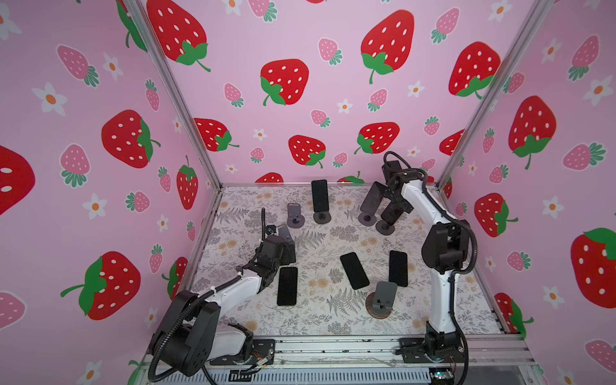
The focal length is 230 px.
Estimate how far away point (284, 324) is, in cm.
81.1
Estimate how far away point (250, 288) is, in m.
0.587
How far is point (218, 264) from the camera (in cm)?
95.2
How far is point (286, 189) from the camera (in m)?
1.218
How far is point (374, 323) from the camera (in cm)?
81.3
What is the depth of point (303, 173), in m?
1.219
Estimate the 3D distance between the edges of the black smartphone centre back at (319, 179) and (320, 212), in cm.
14.5
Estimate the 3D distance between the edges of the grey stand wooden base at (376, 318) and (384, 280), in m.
0.156
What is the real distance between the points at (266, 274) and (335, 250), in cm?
40.1
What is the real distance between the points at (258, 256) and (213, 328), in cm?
27.6
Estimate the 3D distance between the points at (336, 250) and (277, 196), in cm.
41.7
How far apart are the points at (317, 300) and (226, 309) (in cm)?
42.3
